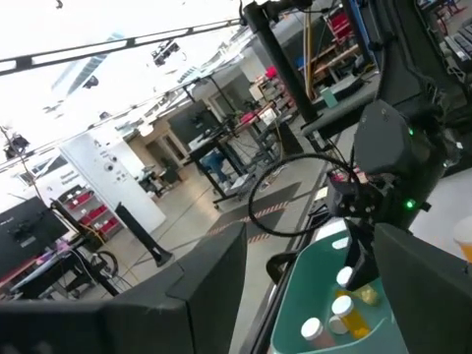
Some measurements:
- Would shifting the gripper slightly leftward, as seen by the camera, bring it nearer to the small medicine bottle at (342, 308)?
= no
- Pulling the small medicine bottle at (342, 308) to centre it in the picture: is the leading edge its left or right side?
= left
